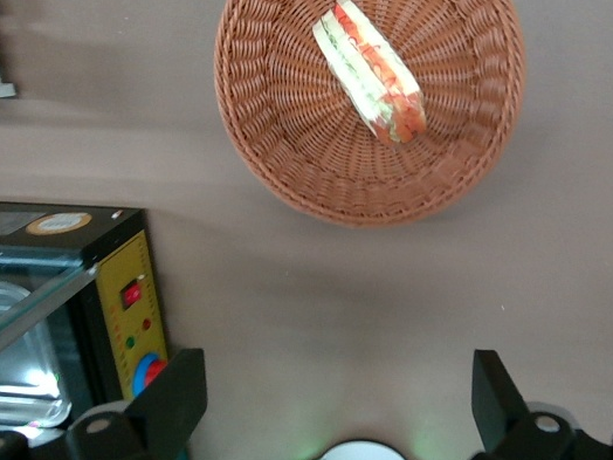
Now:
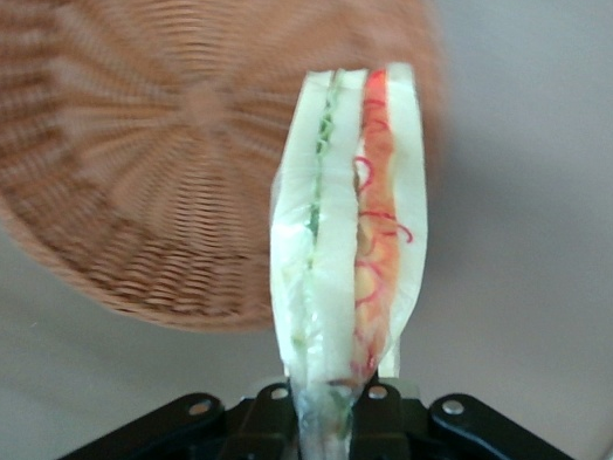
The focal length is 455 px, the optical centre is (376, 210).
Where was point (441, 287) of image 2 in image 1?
[548, 149]
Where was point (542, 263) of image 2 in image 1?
[611, 108]
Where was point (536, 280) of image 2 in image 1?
[611, 121]
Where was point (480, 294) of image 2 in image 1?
[576, 144]
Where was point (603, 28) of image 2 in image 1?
out of view
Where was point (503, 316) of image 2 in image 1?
[597, 154]
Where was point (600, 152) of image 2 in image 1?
out of view
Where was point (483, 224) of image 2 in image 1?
[563, 95]
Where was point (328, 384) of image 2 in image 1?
moved
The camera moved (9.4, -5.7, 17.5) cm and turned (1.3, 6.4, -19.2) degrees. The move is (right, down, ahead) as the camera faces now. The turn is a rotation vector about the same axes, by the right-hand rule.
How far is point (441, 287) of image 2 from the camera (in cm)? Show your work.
Same point in image 1: (548, 149)
Lens distortion: small
With the camera's turn undone = (548, 149) rotated by (-1.3, -6.4, 19.2) degrees = (501, 211)
Disparity in y = 211 − 287 = -76 px
Pixels from centre = 211 − 210 = 1 px
Depth = (focal length × move down − pixels from centre × move ahead) / disparity = (455 × (-5.7) − 1 × 17.5) / (-76) = (-2593.5 − 17.5) / (-76) = -2611 / (-76) = 34.4 cm
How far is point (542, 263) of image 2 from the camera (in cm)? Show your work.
Same point in image 1: (611, 108)
Lens distortion: small
With the camera's turn undone = (611, 108) rotated by (-1.3, -6.4, 19.2) degrees = (567, 194)
Disparity in y = 194 − 263 = -69 px
Pixels from centre = 194 − 210 = -16 px
Depth = (focal length × move down − pixels from centre × move ahead) / disparity = (455 × (-5.7) − (-16) × 17.5) / (-69) = (-2593.5 − (-280)) / (-69) = -2313.5 / (-69) = 33.5 cm
